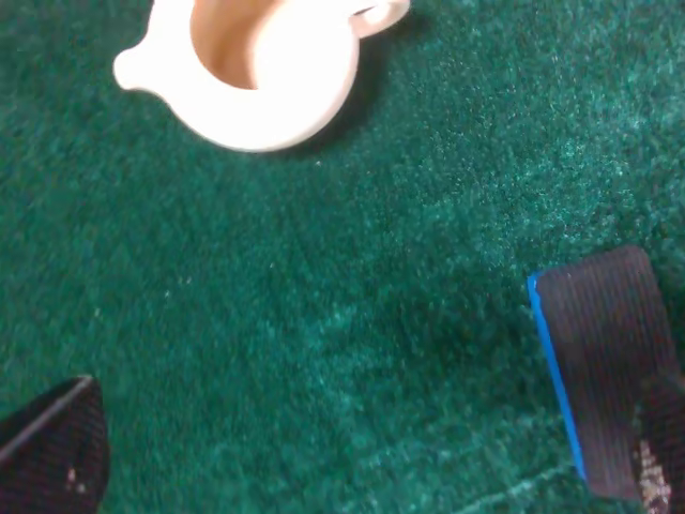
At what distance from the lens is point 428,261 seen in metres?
0.30

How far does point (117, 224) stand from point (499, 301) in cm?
18.2

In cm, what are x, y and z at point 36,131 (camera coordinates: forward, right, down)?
(30.5, -14.5, -6.0)

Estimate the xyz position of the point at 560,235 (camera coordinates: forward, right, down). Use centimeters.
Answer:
(30.1, 9.8, -1.2)

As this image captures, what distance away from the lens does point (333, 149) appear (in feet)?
0.99

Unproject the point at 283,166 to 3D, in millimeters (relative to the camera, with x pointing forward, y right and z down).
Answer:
(303, -30, -44)

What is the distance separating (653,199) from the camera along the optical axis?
0.30 m

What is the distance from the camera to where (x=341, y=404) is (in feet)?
1.00

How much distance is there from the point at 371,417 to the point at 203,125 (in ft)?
0.49

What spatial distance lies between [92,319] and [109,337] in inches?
0.46

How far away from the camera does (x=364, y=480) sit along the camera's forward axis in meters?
0.30

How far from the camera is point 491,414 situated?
0.30 metres

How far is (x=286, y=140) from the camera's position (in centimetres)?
26.4

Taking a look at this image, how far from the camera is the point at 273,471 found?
30.5cm

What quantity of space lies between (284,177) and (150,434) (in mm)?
136

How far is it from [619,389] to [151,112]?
24.5 cm

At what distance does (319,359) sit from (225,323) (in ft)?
0.15

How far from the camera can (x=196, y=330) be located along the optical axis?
305mm
